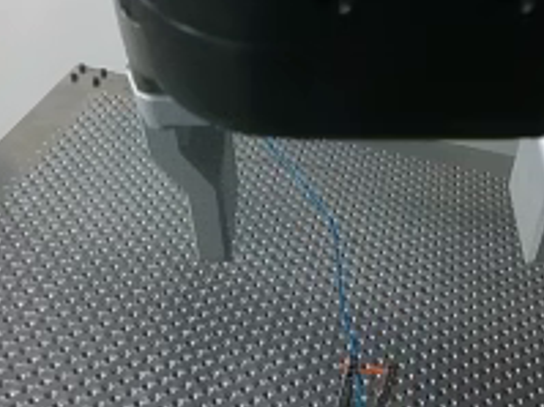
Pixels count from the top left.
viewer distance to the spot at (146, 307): 78.4 cm.
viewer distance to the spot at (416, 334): 79.7 cm.
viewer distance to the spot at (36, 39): 169.5 cm.
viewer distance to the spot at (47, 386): 69.1 cm.
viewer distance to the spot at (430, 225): 95.4 cm.
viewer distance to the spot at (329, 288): 83.9 cm.
